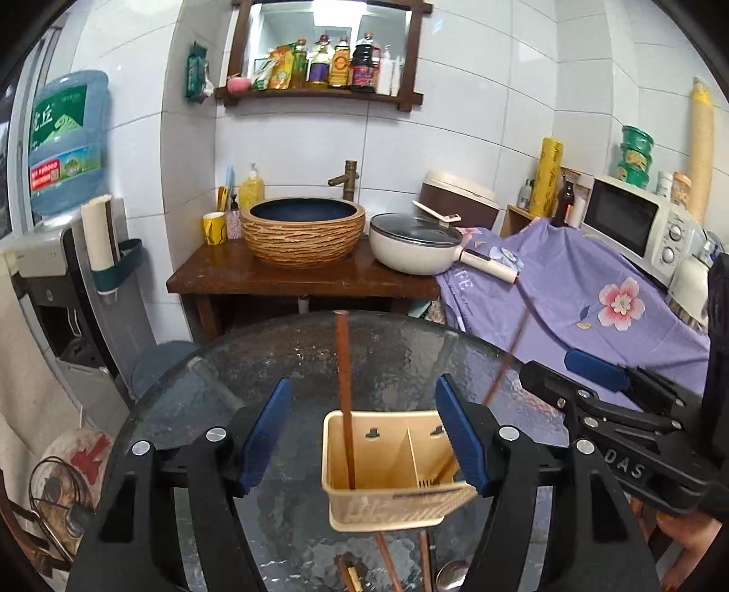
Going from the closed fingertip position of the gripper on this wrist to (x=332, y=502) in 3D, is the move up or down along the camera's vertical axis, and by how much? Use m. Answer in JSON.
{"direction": "down", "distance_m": 0.116}

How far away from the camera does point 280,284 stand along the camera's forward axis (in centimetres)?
70.4

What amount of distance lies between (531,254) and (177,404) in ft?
3.560

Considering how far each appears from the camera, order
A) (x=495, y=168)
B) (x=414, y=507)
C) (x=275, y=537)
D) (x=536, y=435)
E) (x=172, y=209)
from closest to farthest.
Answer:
(x=414, y=507) < (x=275, y=537) < (x=536, y=435) < (x=172, y=209) < (x=495, y=168)

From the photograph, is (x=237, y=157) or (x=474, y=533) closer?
(x=474, y=533)

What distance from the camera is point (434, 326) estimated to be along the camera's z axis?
0.602 m

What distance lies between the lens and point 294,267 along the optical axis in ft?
2.452

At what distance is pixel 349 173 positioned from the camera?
910mm

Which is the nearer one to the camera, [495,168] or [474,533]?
[474,533]

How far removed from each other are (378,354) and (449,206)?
23.98 inches

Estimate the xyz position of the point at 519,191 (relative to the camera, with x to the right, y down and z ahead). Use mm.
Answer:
(729, -542, 1093)

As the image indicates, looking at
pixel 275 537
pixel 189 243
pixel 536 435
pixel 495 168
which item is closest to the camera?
pixel 275 537

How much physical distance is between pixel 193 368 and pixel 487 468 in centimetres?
48.6

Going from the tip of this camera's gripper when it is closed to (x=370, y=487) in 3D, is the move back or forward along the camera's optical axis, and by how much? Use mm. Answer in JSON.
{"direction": "forward", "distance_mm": 147}

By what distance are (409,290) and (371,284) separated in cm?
10.8

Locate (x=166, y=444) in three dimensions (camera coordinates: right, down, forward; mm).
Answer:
(-277, 194, 283)

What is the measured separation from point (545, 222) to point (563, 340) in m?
0.524

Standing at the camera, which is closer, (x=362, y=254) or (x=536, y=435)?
(x=536, y=435)

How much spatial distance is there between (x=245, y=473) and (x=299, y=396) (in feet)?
1.164

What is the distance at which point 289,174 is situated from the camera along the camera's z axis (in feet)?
3.169

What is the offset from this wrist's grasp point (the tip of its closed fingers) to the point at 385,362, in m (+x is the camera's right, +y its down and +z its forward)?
(0.038, 0.066, 0.364)

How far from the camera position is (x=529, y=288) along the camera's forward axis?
70.9cm

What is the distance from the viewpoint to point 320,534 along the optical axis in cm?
23.1

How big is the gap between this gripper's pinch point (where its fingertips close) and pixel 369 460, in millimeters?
164

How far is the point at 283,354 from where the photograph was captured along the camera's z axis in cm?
48.1

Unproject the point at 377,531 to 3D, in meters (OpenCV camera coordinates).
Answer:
(0.015, 0.252, 0.238)

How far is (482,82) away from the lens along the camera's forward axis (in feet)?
2.647
